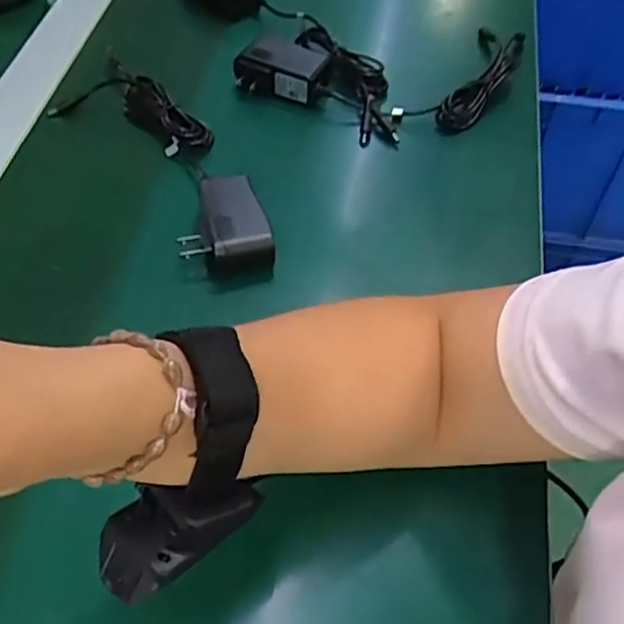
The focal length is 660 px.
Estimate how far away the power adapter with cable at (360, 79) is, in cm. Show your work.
Endpoints: (232, 64), (513, 72)
True span ≈ 23.9 cm
Span in the image = sqrt((513 - 232)^2 + (72 - 64)^2) = 281 px
Distance from the camera = focal length * true span / span in the image = 660 * 23.9 / 281 = 56.1 cm
